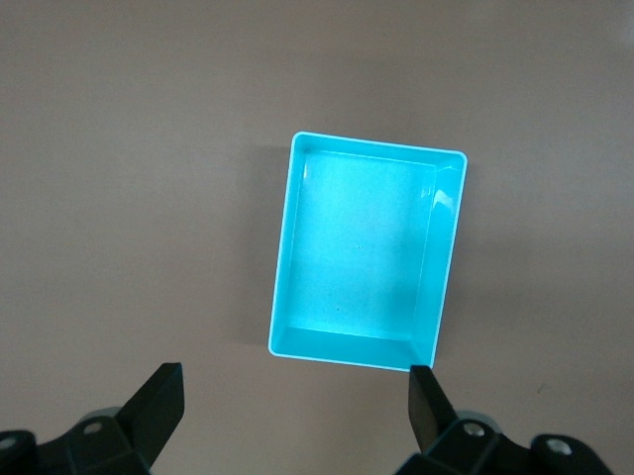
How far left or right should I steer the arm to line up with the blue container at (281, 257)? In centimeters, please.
Roughly 4.5 centimeters left for the blue container at (281, 257).
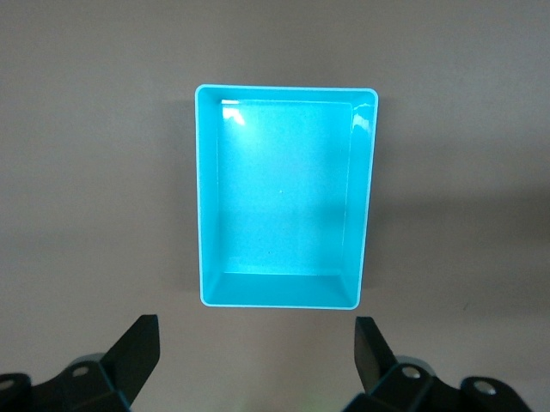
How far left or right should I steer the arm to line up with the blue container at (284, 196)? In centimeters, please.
Roughly 2.0 centimeters right for the blue container at (284, 196).
